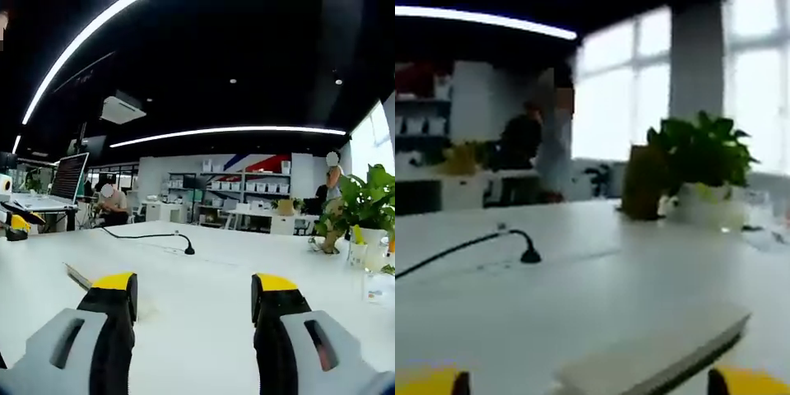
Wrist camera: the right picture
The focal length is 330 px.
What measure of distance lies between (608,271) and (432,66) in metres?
5.163

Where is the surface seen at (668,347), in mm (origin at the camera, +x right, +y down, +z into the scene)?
(68, 133, 268)

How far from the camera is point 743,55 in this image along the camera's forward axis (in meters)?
2.538

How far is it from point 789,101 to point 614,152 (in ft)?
7.107

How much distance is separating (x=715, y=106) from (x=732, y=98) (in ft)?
0.605

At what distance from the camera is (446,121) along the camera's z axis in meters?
4.691

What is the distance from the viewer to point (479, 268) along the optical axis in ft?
1.728

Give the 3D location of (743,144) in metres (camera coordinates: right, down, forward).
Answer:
(0.493, -0.184, 0.995)

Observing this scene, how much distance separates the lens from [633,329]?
0.354 meters

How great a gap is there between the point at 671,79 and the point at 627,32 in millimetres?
1064

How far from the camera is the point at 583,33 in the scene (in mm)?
4296

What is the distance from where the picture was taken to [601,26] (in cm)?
398.9

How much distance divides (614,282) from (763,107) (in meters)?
2.555

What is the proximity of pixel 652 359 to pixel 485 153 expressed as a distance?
10.527 ft

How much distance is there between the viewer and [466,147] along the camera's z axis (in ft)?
9.460

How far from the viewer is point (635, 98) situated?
3.661 metres

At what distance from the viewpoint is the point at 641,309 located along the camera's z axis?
0.411 metres

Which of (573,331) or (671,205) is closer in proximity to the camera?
(573,331)

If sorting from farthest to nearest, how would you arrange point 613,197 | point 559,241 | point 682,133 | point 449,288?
point 613,197
point 682,133
point 559,241
point 449,288

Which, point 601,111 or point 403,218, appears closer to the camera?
point 403,218

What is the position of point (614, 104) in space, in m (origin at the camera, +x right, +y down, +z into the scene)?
(0.268, -1.142, 3.933)

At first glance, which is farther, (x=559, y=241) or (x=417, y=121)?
(x=417, y=121)

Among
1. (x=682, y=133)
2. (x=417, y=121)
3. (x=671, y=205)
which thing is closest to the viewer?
(x=682, y=133)
